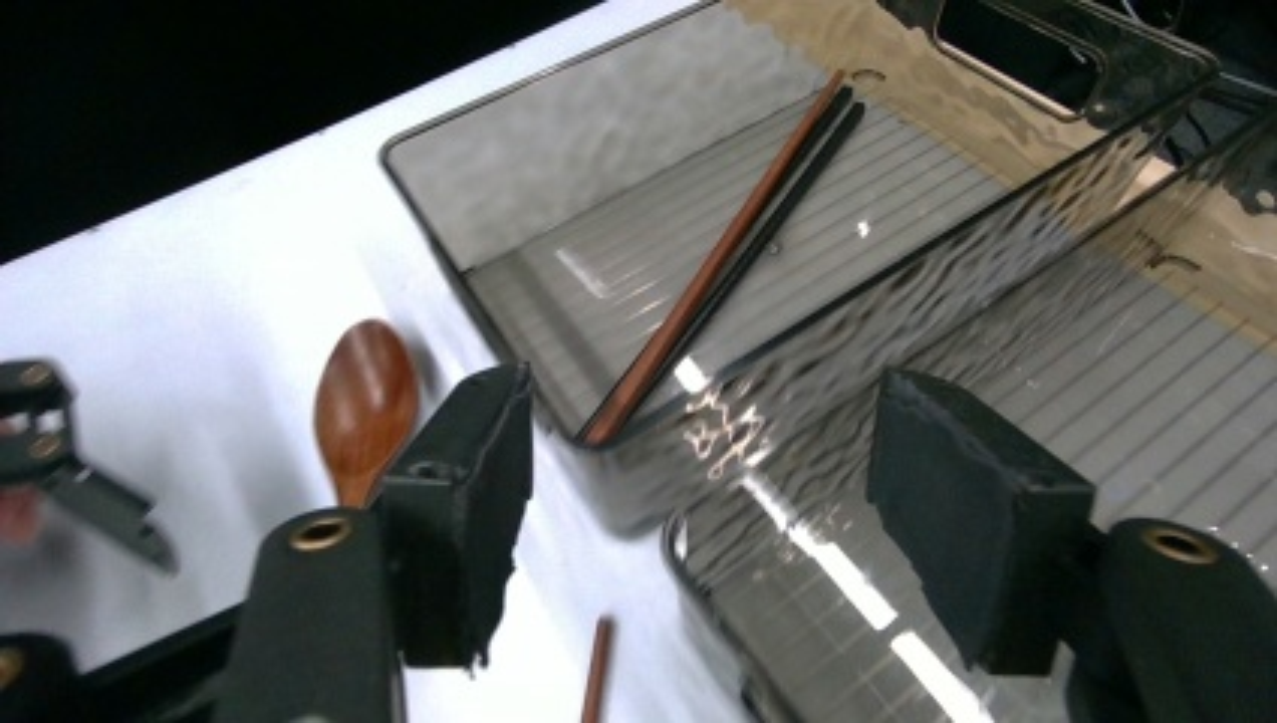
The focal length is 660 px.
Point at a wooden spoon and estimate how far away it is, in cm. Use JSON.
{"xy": [365, 399], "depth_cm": 24.8}
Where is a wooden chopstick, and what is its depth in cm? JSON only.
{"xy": [636, 384], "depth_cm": 25.3}
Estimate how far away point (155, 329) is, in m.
0.304
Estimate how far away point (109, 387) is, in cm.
28.8
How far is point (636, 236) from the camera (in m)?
0.305
